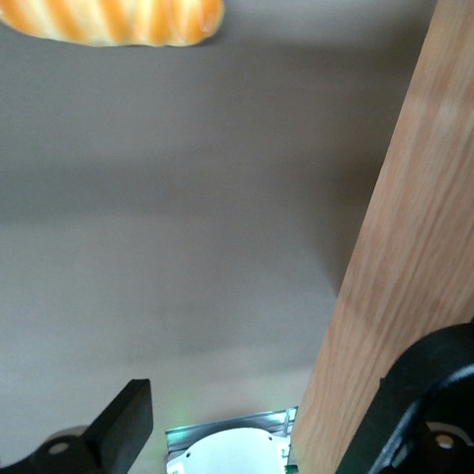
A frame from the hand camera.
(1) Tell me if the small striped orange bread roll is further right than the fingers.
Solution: no
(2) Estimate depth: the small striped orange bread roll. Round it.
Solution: around 9 inches
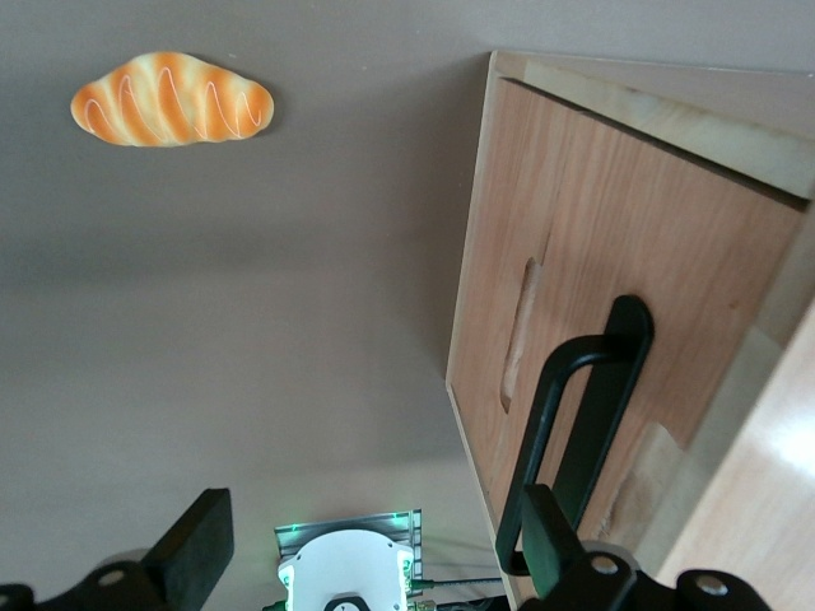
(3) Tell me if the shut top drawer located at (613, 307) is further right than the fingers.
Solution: yes
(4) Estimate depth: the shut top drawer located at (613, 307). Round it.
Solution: around 9 inches
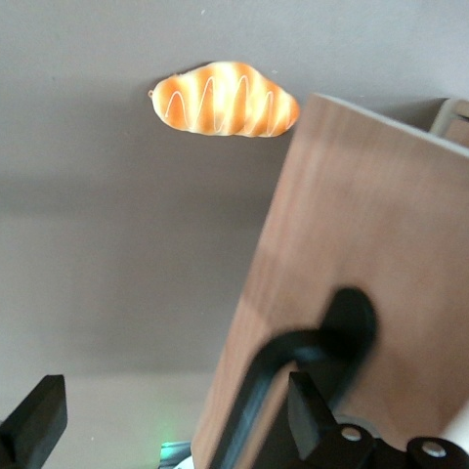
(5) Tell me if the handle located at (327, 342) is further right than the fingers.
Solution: yes
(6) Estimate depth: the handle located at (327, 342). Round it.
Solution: around 6 inches
